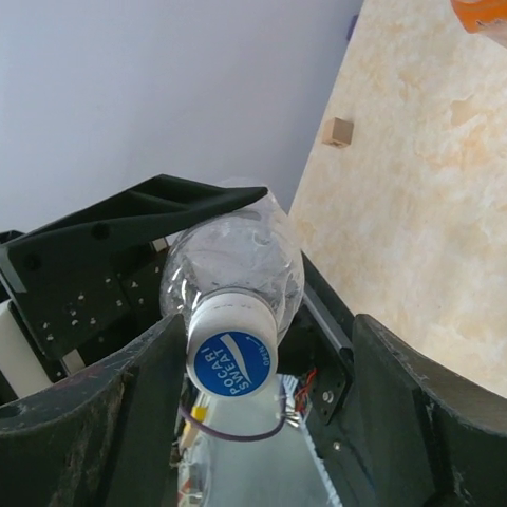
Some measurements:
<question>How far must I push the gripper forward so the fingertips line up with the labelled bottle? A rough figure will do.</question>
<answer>32 millimetres.</answer>
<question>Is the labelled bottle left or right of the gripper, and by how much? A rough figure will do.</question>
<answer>15 millimetres to the left.</answer>
